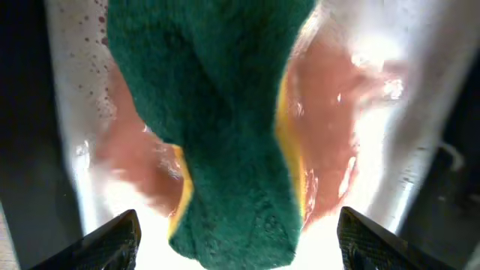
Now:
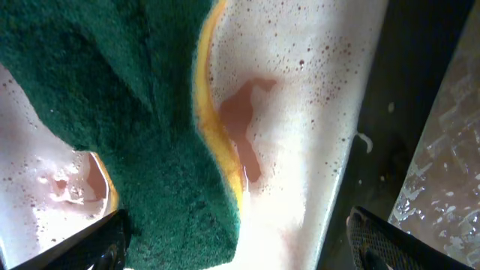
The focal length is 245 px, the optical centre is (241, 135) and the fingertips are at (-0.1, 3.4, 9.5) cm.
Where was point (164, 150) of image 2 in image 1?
[240, 149]
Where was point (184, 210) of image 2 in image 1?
[251, 209]
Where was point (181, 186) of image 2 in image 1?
[250, 185]
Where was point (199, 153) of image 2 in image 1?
[272, 156]
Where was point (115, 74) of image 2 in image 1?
[205, 73]
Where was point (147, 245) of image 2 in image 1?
[217, 241]
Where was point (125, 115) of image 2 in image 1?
[211, 111]
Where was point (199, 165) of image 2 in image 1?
[271, 168]
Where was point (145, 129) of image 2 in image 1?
[226, 126]
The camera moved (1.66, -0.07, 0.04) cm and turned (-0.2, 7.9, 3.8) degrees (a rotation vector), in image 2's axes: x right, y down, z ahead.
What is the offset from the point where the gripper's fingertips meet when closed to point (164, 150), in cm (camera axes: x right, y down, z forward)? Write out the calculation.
Match in image 1: (240, 149)
Lens distortion: small
Corrected for the turn = (240, 149) rotated by (0.2, -7.9, -3.8) degrees = (207, 149)
Shift in x = 207 − 164 = 43 px
Pixels from centre = 207 − 241 = -34 px
Depth = (focal length × move right − pixels from centre × move ahead) / shift = (245 × 1.66 − (-34) × 0.04) / 43 = (406.7 − (-1.36)) / 43 = 408.06 / 43 = 9.5 cm
Right of the camera = (x − centre x) × depth / focal length = (164 − 241) × 9.5 / 245 = -3.0 cm
Down from the camera = (y − centre y) × depth / focal length = (150 − 135) × 9.5 / 245 = 0.6 cm
From the fingertips = (right, down, depth) − fingertips = (-3.0, 0.6, 9.5) − (-0.1, 3.4, 9.5) = (-2.9, -2.8, 0.0) cm
Would the fingertips close on that exact spot? no
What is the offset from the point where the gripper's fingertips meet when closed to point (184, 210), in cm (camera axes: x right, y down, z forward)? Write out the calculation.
Match in image 1: (251, 209)
Lens distortion: small
Corrected for the turn = (251, 209) rotated by (0.2, -7.9, -3.8) degrees = (222, 209)
Shift in x = 222 − 184 = 38 px
Pixels from centre = 222 − 241 = -19 px
Depth = (focal length × move right − pixels from centre × move ahead) / shift = (245 × 1.66 − (-19) × 0.04) / 38 = (406.7 − (-0.76)) / 38 = 407.46 / 38 = 10.7 cm
Right of the camera = (x − centre x) × depth / focal length = (184 − 241) × 10.7 / 245 = -2.5 cm
Down from the camera = (y − centre y) × depth / focal length = (210 − 135) × 10.7 / 245 = 3.3 cm
From the fingertips = (right, down, depth) − fingertips = (-2.5, 3.3, 10.7) − (-0.1, 3.4, 9.5) = (-2.4, -0.1, 1.2) cm
Would the fingertips close on that exact spot? maybe
